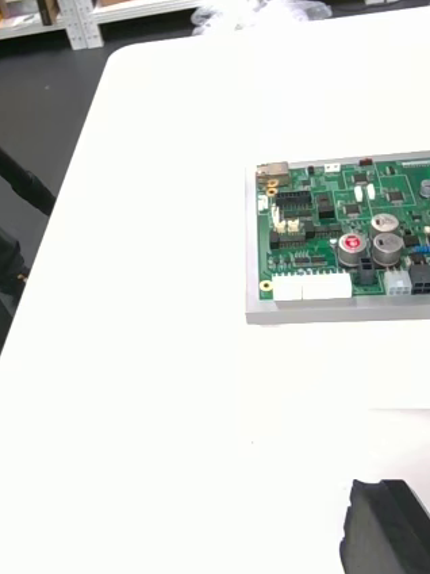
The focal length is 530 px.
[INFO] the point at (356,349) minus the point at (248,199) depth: -7.8 cm
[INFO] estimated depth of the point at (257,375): 35.4 cm
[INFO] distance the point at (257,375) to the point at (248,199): 15.3 cm
